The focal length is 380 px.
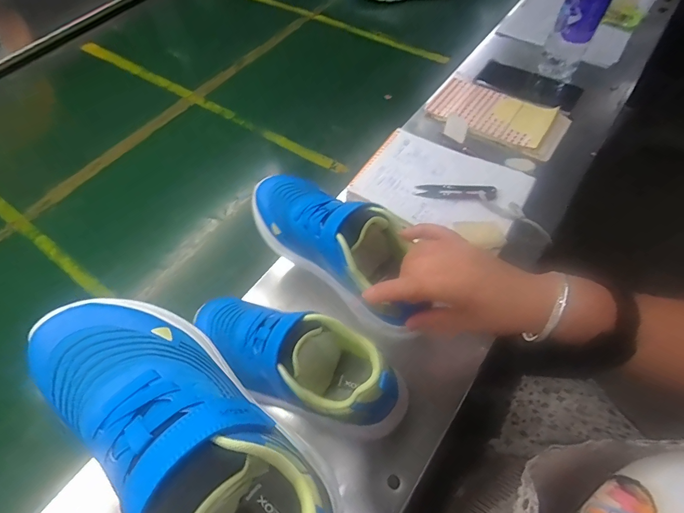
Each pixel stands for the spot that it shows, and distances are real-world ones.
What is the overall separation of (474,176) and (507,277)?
25.5cm

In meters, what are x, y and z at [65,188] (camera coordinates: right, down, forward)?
(-0.434, -0.107, 0.602)

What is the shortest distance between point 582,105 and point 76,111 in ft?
3.477

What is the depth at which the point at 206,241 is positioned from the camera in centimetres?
52.7

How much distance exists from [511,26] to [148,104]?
81.5 centimetres

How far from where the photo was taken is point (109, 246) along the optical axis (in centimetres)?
66.2

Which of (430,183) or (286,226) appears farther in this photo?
(430,183)

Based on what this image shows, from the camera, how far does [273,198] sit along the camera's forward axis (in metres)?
0.399

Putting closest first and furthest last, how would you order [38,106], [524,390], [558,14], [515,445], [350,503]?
[350,503], [515,445], [524,390], [558,14], [38,106]

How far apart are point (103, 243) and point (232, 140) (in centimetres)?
28.6

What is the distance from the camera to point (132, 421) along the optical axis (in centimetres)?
20.6

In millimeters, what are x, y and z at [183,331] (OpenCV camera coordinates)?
(-111, 52, 270)

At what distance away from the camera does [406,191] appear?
0.523 meters

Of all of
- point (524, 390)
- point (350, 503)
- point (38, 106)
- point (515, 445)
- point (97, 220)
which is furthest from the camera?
point (38, 106)

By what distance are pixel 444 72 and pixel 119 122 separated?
770mm

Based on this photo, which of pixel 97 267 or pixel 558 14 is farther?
pixel 97 267

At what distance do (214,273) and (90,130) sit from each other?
0.674 m

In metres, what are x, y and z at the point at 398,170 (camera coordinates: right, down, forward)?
(0.079, -0.121, 0.538)

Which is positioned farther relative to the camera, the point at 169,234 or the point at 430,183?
the point at 169,234

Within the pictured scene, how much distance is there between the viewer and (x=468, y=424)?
19.20 inches

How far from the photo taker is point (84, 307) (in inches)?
9.89

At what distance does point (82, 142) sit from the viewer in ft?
3.034

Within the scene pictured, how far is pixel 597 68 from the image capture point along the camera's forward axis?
64.8cm
